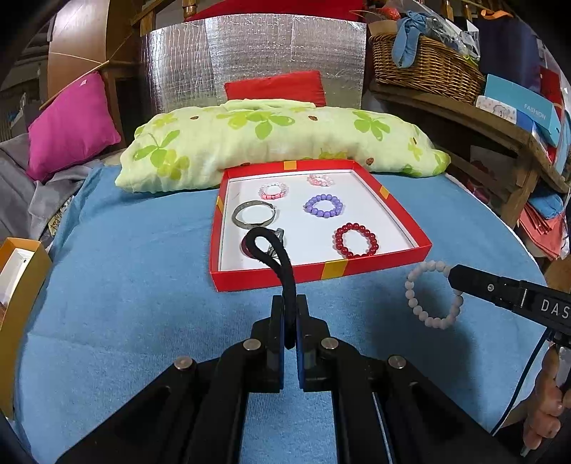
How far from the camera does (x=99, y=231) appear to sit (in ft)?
1.035

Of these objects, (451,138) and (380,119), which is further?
(451,138)

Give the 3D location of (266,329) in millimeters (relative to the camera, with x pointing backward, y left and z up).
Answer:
(-94, 9, -38)

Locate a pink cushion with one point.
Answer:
[71,125]

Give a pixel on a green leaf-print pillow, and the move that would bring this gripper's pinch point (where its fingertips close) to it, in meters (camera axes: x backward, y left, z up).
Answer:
[278, 139], offset (-0.227, 0.011, 0.222)

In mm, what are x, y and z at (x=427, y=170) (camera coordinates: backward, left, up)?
(-447, -360, 190)

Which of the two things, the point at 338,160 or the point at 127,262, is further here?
the point at 338,160

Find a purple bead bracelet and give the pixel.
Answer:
(324, 206)

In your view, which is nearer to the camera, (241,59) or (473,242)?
(473,242)

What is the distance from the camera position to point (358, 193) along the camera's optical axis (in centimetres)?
36.5

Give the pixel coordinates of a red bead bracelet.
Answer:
(356, 240)

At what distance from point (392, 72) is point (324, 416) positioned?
929mm

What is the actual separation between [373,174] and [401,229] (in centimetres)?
20.6

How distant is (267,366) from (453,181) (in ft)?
2.257

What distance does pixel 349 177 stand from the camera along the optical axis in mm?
411

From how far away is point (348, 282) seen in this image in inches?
9.09

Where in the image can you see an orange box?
[21, 286]

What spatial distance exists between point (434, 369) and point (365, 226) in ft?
0.694

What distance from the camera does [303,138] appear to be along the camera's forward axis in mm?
363

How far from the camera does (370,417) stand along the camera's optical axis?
4.3cm

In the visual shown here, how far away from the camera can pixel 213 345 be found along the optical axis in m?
0.179

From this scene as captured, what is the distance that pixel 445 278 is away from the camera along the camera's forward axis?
227 millimetres

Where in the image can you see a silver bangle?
[254, 214]
